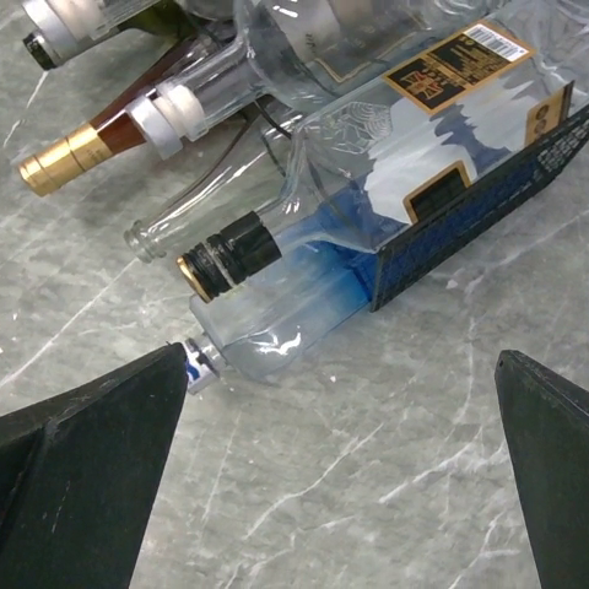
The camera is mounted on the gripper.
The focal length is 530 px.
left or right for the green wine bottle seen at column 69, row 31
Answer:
left
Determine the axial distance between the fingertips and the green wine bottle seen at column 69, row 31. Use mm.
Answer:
223
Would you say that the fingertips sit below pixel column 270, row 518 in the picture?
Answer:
no
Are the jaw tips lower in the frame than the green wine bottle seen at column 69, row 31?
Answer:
yes
